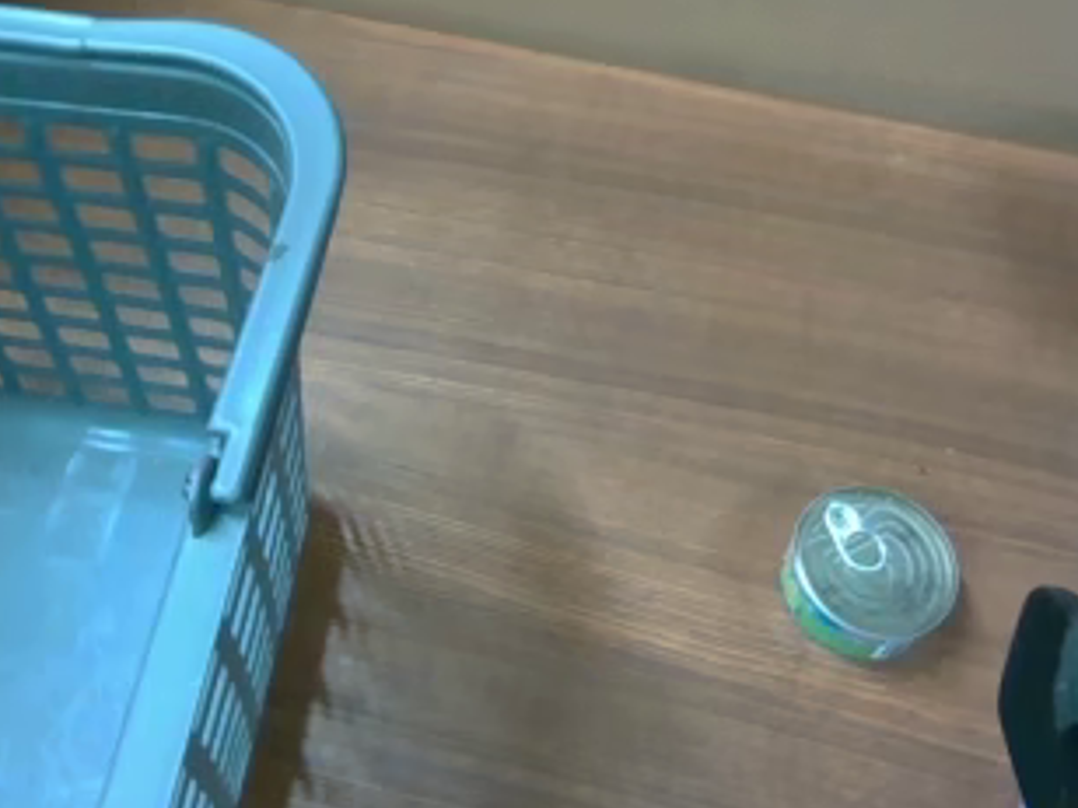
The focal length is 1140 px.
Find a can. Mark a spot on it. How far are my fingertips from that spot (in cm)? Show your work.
Where the fingertips would meet: pixel (427, 651), depth ≈ 9.5 cm
Can: pixel (869, 575), depth ≈ 52.7 cm
Forward = object depth - fingertip depth = 52.7 - 9.5 = 43.2 cm
Right of the fingertips ≈ 20.2 cm
Down from the fingertips ≈ 11.8 cm
Total distance = √(forward² + right² + down²) = √(43.2² + 20.2² + 11.8²) = 49.1 cm
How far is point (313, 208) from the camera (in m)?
0.350
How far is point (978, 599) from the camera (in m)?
0.552
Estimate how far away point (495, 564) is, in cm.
57.5
